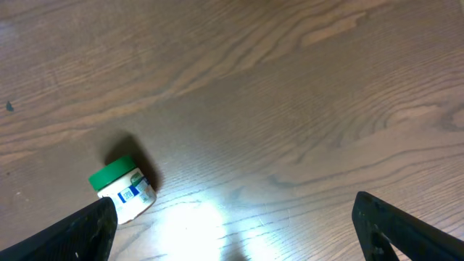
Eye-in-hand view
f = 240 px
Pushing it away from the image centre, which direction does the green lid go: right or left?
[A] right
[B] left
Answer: B
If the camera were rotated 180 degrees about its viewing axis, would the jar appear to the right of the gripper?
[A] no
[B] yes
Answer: B
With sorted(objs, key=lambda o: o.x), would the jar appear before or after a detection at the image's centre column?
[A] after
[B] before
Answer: B
